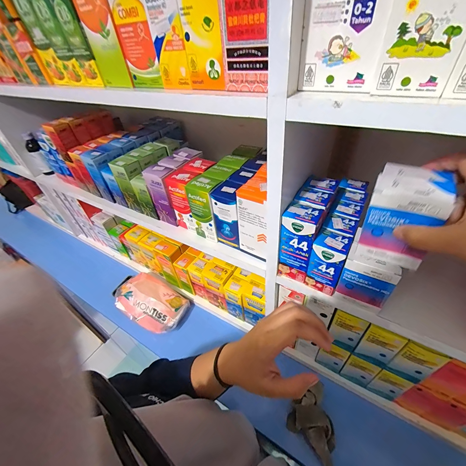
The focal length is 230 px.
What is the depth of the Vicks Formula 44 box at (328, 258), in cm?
32.0
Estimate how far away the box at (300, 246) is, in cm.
33.2
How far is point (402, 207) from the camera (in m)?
0.203
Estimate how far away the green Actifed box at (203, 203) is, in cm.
42.1
